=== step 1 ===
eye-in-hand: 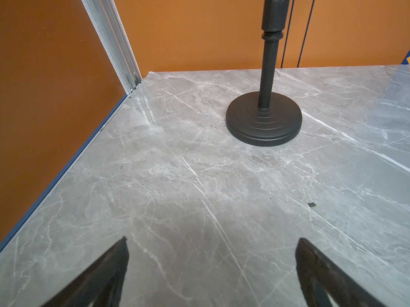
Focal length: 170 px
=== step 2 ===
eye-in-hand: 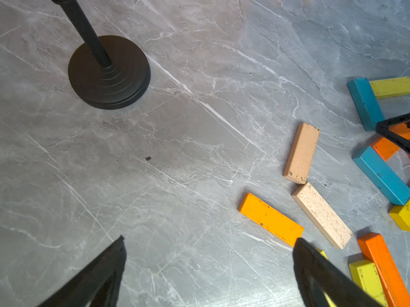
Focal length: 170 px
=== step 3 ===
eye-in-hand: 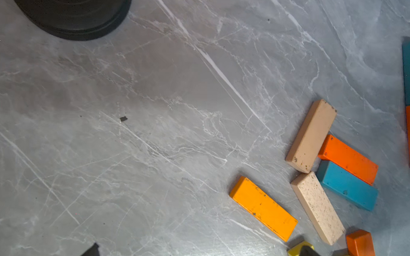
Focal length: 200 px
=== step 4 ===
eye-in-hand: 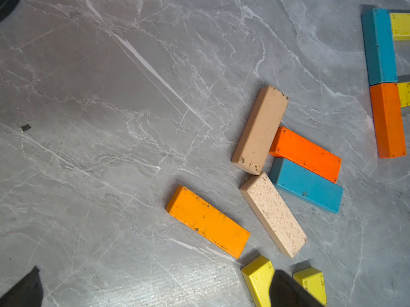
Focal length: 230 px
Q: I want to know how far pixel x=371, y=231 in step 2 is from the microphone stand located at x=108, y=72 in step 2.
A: Approx. 44.2 centimetres
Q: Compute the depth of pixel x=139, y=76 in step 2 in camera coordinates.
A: Approx. 25.9 centimetres
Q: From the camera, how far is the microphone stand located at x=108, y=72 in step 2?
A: Approx. 25.1 centimetres
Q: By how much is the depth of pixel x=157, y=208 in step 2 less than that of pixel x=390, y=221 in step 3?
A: 5.8 centimetres
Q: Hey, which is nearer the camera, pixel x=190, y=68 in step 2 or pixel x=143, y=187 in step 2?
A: Pixel x=143, y=187 in step 2
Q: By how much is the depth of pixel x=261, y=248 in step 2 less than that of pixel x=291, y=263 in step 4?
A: 5.7 centimetres
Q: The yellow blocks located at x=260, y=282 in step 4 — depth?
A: Approx. 25.4 centimetres
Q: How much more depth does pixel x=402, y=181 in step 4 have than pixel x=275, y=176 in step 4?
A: Approx. 10.1 centimetres
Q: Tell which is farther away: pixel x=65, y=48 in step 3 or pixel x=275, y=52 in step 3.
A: Pixel x=275, y=52 in step 3
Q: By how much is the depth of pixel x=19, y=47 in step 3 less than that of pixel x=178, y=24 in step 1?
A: 16.8 centimetres
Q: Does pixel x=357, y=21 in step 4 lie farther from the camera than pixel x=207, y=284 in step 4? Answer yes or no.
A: Yes
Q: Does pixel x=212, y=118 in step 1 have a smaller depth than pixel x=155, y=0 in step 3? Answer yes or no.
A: No
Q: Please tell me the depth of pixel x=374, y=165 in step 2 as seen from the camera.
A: Approx. 25.8 centimetres
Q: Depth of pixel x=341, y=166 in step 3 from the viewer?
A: Approx. 26.2 centimetres
